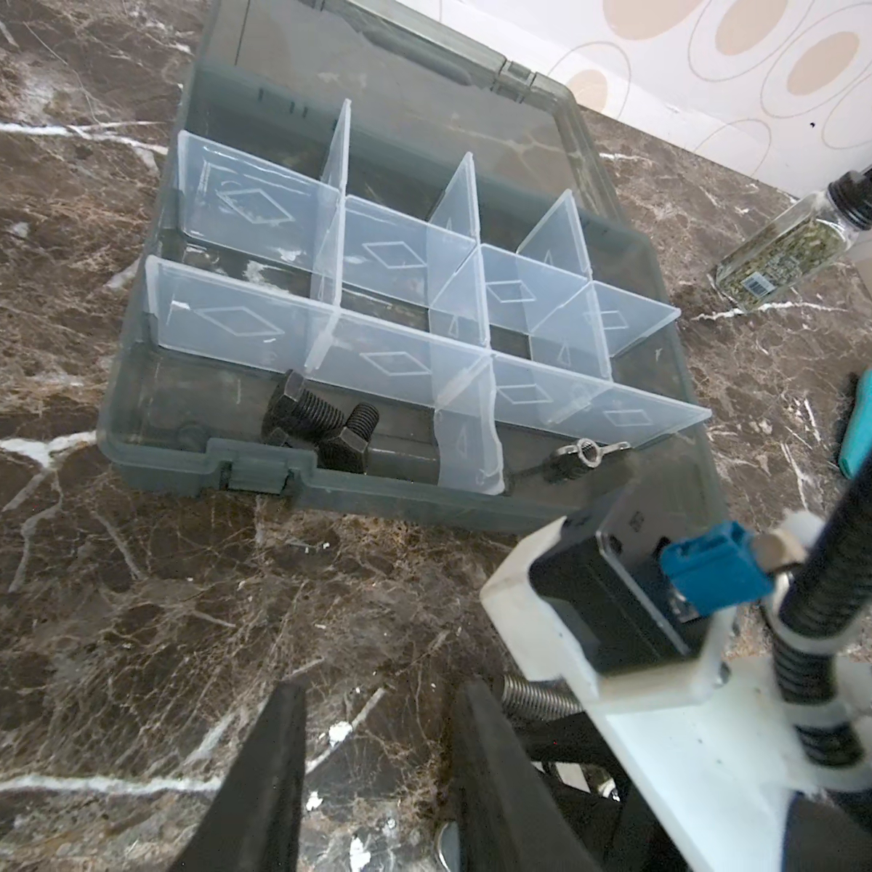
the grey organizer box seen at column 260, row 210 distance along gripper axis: 19.4 cm
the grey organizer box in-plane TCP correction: left 5.3 cm, up 7.2 cm
